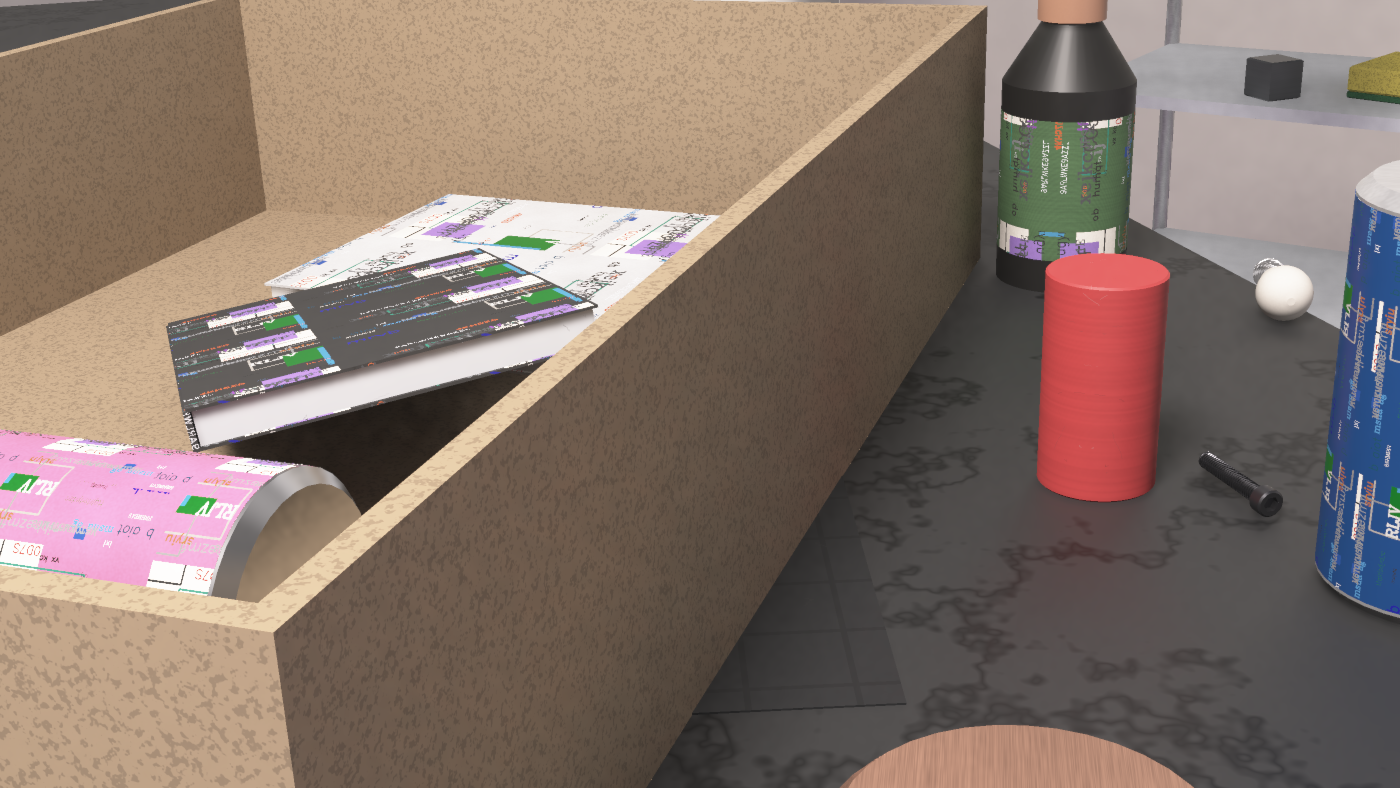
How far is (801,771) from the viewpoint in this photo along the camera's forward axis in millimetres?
422

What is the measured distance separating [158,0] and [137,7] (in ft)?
0.152

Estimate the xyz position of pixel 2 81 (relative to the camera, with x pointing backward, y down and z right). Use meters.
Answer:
(-0.735, -0.135, -0.302)

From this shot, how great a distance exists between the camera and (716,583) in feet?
1.503

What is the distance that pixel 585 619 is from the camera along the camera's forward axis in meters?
0.369

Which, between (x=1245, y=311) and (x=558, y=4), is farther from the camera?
(x=558, y=4)

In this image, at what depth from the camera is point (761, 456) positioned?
489 mm

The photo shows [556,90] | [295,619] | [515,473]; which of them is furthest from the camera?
[556,90]

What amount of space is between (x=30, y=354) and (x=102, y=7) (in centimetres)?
110.4

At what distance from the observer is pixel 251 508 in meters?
0.400

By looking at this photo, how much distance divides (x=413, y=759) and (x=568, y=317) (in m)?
0.253

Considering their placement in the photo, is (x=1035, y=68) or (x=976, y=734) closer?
(x=976, y=734)

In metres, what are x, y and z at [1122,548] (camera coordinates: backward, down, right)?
(-0.529, 0.048, 0.132)

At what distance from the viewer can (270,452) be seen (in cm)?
61.5

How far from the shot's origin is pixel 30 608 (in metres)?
0.265

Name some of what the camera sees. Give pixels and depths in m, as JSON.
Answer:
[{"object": "cylinder", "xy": [1101, 376], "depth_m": 0.544}, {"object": "bulb", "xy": [1282, 290], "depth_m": 0.708}]

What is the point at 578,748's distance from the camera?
372 mm

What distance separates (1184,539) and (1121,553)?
23 millimetres
